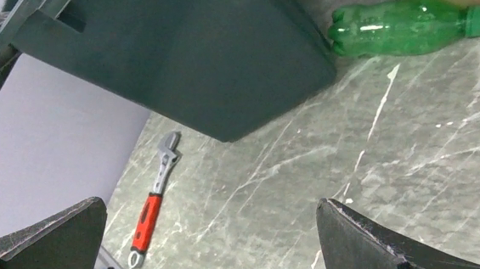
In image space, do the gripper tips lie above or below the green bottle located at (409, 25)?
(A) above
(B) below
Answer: (B)
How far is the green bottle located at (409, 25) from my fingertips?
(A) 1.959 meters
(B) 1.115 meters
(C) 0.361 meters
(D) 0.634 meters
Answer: (C)
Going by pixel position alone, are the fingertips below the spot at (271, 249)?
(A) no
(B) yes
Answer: (A)
